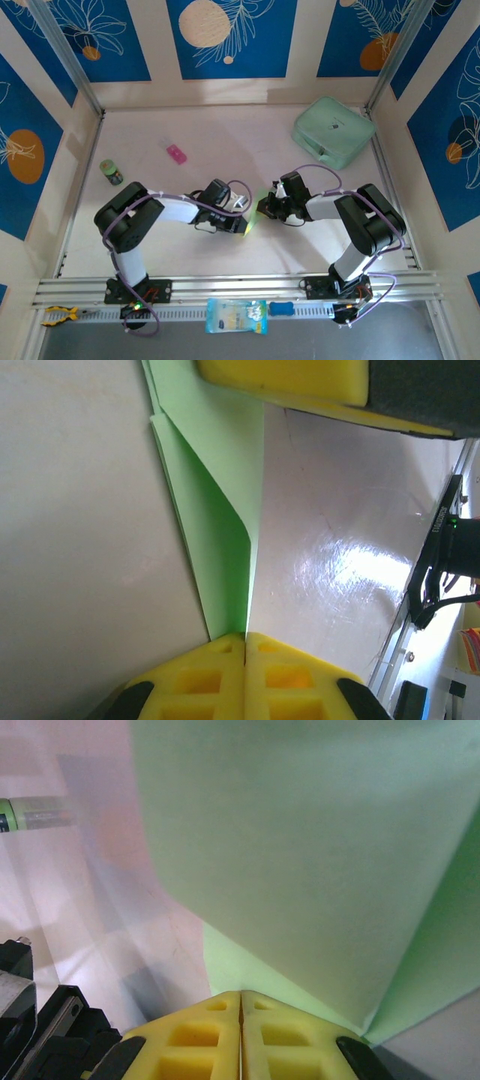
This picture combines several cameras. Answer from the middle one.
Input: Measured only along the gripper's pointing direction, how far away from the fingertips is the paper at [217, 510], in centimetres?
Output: 0.7
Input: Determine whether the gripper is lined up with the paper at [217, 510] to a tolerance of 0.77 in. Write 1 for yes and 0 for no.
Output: 0
